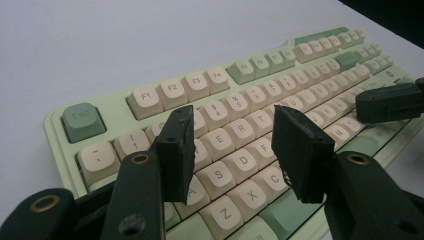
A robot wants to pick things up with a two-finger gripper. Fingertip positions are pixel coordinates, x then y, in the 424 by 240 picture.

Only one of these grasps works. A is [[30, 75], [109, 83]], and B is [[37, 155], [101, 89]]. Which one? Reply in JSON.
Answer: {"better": "B", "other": "misses"}

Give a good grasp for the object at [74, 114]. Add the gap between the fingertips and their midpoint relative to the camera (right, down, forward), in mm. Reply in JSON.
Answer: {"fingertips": [[41, 133], [117, 110]], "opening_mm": 40, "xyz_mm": [-74, 0, 124]}

